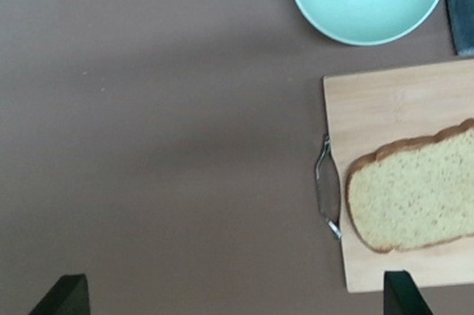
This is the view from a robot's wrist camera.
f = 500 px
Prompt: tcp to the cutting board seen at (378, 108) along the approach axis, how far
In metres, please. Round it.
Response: 0.33 metres

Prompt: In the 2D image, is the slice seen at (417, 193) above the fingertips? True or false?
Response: True

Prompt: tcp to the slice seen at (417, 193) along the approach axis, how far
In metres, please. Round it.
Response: 0.32 metres

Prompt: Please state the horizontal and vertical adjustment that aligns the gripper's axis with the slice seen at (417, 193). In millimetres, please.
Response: 158 millimetres right, 71 millimetres down

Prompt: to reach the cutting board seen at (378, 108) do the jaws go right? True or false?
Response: True

